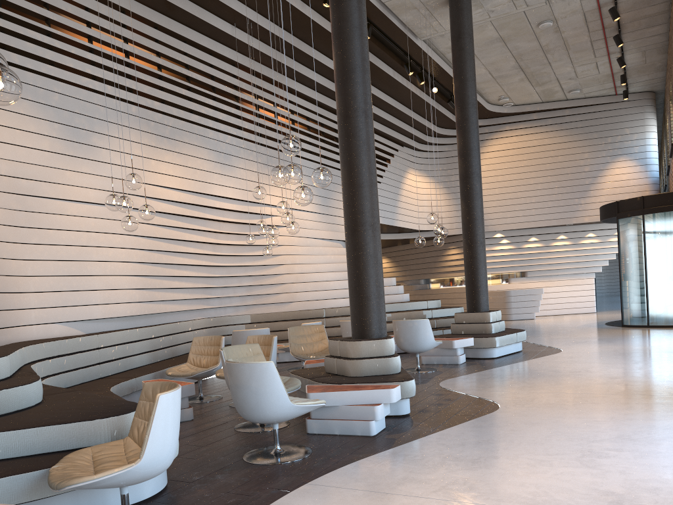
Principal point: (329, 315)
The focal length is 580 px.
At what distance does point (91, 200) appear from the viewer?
23.5 feet

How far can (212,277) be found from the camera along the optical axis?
33.1 ft

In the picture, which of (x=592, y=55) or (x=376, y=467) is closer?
(x=376, y=467)

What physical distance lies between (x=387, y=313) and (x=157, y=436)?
864 cm

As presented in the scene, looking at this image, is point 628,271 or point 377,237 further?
point 628,271

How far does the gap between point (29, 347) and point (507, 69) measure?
12.3 m

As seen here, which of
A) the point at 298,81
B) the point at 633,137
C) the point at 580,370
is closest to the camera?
the point at 580,370

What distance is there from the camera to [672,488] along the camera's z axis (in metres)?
3.20

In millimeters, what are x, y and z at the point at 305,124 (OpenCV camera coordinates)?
(-490, -3921, 11924)

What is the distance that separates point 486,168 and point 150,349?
12566mm

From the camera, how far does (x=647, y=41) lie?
12489mm

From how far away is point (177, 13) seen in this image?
332 inches

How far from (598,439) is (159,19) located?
794 centimetres

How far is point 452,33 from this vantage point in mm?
9749

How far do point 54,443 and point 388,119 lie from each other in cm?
1281

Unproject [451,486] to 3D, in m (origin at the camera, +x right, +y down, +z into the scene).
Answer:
(0.73, 1.03, 3.47)

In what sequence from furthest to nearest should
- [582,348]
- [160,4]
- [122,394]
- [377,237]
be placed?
[582,348], [160,4], [122,394], [377,237]

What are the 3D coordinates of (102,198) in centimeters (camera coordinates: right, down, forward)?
(-287, -147, 731)

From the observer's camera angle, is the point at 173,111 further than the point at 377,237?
Yes

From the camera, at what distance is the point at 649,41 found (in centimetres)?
1253

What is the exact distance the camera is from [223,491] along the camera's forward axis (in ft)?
12.1

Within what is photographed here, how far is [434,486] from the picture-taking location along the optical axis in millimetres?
3493

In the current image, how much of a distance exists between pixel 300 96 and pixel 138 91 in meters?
4.54
